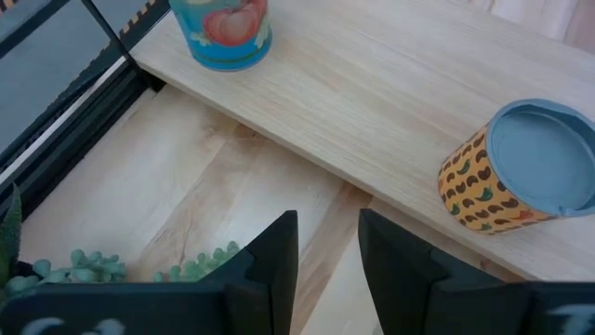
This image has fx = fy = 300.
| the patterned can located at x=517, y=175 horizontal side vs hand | Right. |
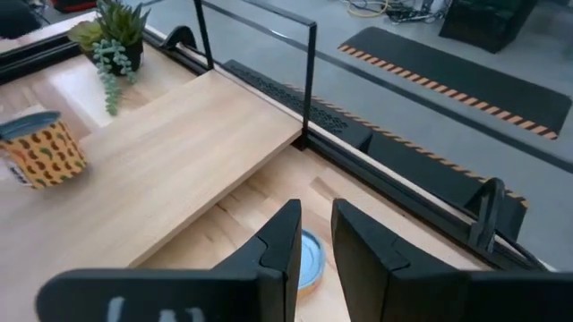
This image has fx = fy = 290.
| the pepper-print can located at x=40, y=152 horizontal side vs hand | Left. |
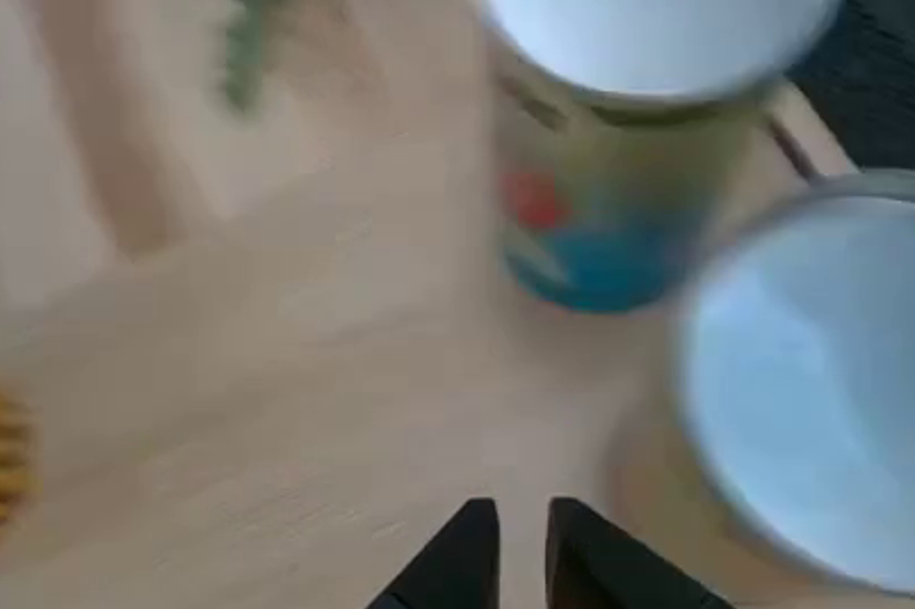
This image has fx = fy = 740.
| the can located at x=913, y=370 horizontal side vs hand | Right. |
